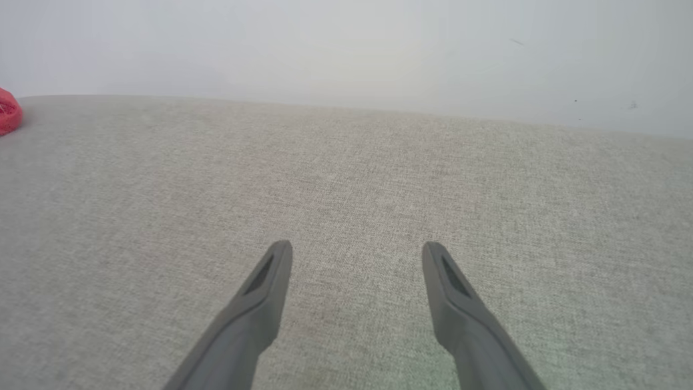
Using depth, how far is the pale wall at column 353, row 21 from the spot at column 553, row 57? approx 23.9 centimetres
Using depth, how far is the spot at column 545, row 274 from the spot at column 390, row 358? approx 7.6 centimetres
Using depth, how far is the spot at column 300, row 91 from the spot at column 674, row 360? approx 47.5 centimetres
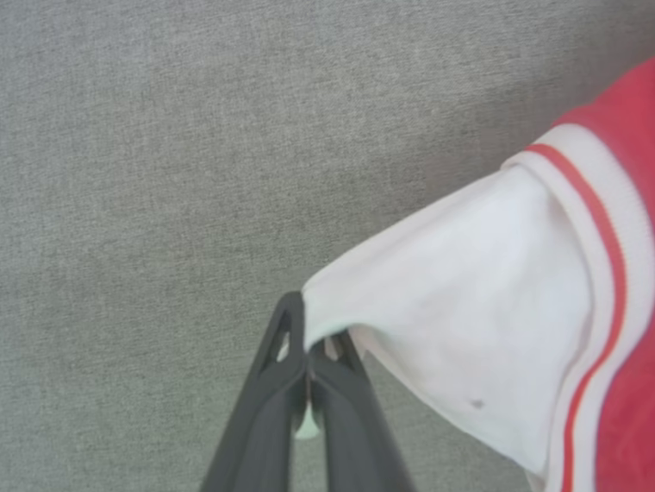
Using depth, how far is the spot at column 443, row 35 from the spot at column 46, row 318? approx 21.1 centimetres
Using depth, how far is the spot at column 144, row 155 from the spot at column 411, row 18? approx 13.2 centimetres
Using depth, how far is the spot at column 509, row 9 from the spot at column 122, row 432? approx 24.2 centimetres
